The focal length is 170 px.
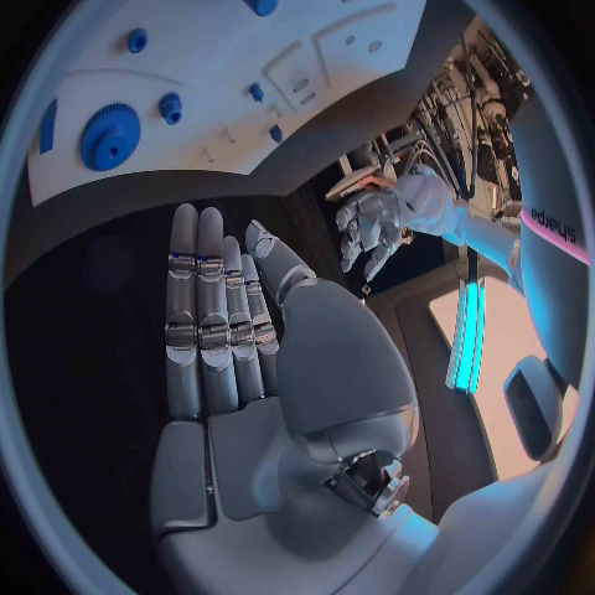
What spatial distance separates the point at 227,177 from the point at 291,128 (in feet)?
0.53

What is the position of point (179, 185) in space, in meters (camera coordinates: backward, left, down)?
(-0.228, 0.200, -0.157)

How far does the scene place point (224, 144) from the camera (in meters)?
0.21

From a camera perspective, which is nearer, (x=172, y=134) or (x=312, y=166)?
(x=172, y=134)

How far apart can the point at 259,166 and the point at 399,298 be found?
259.9 centimetres

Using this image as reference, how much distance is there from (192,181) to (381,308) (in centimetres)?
260.6

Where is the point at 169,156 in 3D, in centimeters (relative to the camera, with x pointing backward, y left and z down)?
(-15.4, 16.3, -14.8)

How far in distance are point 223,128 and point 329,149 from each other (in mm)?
418

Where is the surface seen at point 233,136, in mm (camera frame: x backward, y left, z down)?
(-206, 93, -201)

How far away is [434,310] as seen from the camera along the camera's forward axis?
1.68 metres

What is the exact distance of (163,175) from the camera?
7.03 inches

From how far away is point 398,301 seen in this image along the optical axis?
2233 millimetres

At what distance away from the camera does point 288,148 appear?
344mm

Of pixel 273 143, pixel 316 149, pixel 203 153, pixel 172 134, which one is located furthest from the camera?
pixel 316 149

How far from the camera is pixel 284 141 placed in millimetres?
307

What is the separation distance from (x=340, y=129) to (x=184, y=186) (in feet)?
1.32

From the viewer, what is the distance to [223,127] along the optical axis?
174 millimetres

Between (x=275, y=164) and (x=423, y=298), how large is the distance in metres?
2.56

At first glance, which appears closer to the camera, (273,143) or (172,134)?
(172,134)

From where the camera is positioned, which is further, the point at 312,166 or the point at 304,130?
the point at 312,166

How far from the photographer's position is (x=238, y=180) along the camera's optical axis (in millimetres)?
362

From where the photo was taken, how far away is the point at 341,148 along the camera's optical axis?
502mm

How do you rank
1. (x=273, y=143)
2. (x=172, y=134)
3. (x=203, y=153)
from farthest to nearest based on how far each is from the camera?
(x=273, y=143)
(x=203, y=153)
(x=172, y=134)
